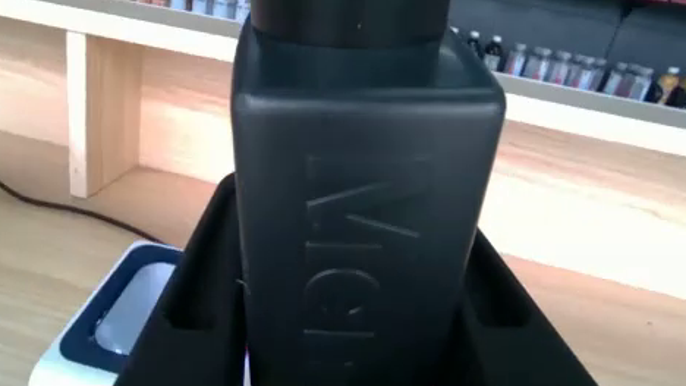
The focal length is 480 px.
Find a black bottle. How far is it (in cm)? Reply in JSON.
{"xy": [371, 102], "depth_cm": 5.9}
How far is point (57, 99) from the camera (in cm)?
49.6
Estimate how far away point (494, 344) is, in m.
0.077
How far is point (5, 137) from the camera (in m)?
0.516
